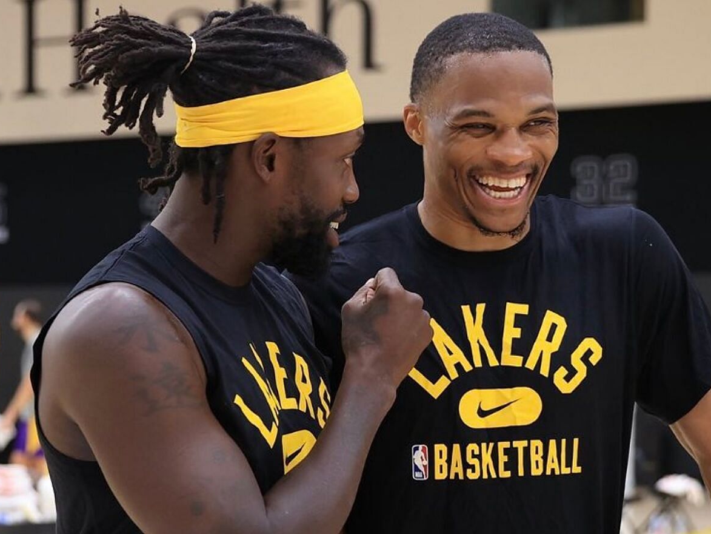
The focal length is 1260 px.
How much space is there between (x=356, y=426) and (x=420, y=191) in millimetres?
7674

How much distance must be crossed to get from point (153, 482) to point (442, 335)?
2.70 ft

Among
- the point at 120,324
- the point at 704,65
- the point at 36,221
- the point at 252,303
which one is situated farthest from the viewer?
the point at 36,221

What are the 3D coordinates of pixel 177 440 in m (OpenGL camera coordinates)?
(-0.28, -0.27, -2.01)

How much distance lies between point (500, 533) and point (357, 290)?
0.57 metres

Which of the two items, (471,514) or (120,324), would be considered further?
(471,514)

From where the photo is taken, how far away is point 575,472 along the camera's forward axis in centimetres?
258

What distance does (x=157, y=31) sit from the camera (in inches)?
88.0

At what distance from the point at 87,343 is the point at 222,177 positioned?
0.43m

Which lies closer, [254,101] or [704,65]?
[254,101]

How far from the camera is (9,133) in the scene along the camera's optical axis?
12274 mm

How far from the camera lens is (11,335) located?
12116 millimetres

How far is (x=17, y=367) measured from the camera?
12.2 meters

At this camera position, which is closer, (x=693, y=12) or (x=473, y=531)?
(x=473, y=531)

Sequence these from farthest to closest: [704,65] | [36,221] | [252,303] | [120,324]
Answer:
[36,221] → [704,65] → [252,303] → [120,324]

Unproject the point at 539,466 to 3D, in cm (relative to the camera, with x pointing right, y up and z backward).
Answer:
(37, -41, -257)

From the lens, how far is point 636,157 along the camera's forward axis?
9.83 metres

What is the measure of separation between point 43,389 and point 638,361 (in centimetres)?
126

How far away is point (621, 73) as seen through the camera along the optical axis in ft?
32.9

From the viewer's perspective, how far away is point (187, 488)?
1.98 m

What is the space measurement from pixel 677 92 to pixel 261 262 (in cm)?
794

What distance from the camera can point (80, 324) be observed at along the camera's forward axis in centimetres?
201

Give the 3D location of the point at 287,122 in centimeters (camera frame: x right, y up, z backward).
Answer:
(-12, 26, -225)
